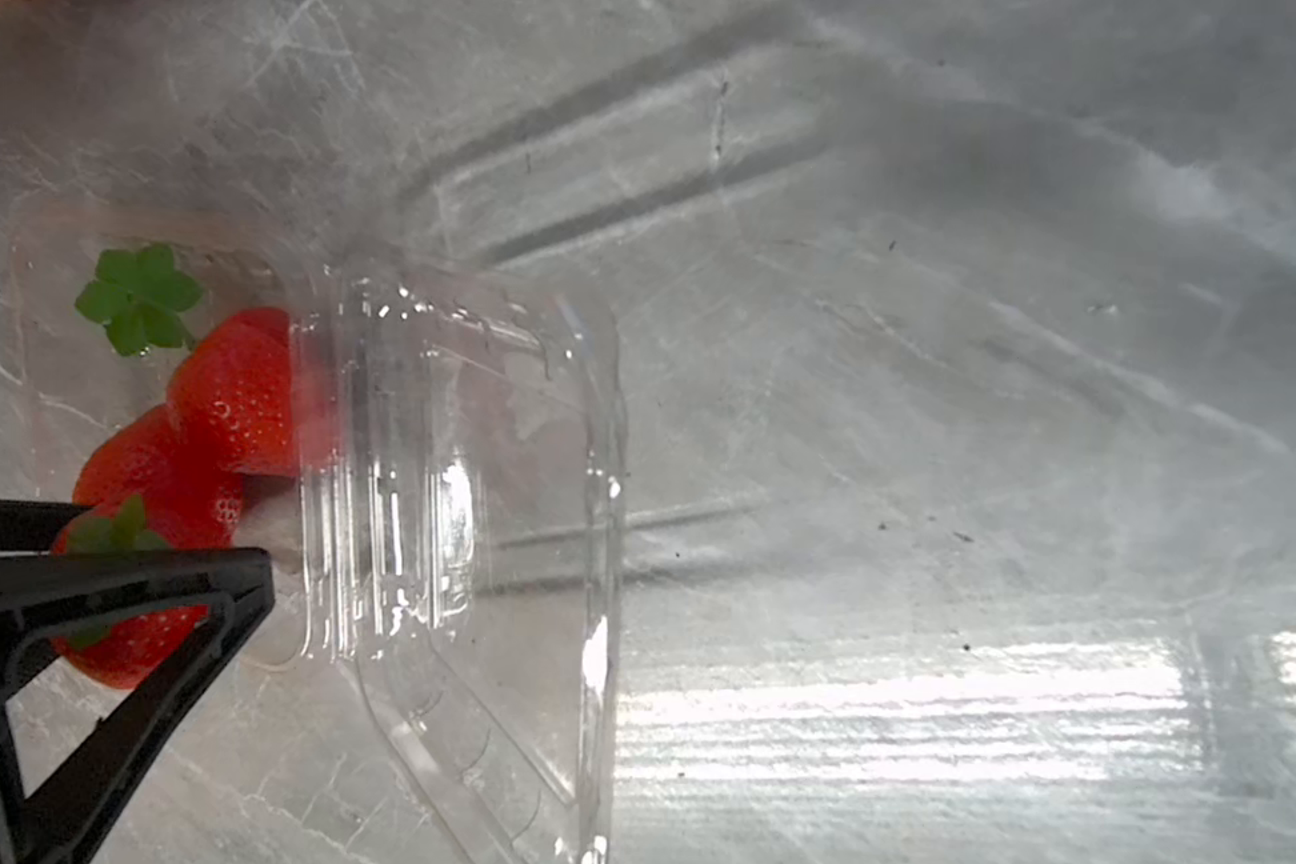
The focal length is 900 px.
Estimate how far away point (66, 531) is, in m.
0.212
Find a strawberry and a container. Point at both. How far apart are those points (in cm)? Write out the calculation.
Strawberry: at (230, 396), depth ~ 21.6 cm
Container: at (443, 530), depth ~ 22.9 cm
Offset in the image plane ~ 5.7 cm
Depth offset = 22.9 - 21.6 = 1.3 cm
Straight-line distance = sqrt(offset in the image plane**2 + depth offset**2) = sqrt(5.7**2 + 1.3**2) = 5.8 cm
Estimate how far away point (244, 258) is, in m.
0.239
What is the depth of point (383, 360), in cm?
22.6
